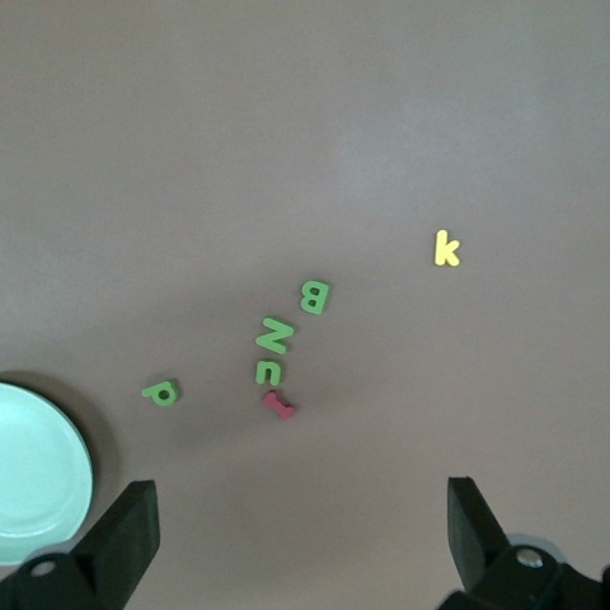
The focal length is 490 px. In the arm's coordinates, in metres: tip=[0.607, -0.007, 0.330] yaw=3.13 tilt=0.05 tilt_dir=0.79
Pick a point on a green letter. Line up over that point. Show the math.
Green letter: at (314, 291)
Going straight down, the gripper lands at: (333, 316)
Error right in the picture ≈ -0.019 m
Error up in the picture ≈ 0.025 m
Picture right, in the arm's axes = (cos(yaw), sin(yaw)) = (cos(3.13), sin(3.13)) = (-1.000, 0.012)
Picture up, in the arm's axes = (-sin(yaw), cos(yaw)) = (-0.012, -1.000)
Move = error right · picture right + error up · picture up = -0.019 · (-1.000, 0.012) + 0.025 · (-0.012, -1.000) = (0.019, -0.025) m
Target = tip + move = (0.607, -0.007) + (0.019, -0.025) = (0.626, -0.032) m
Length of the move = √(0.019² + (-0.025)²) = 0.031 m
Lined up to begin with (within 0.02 m)? 0.031 ≥ 0.02, so no
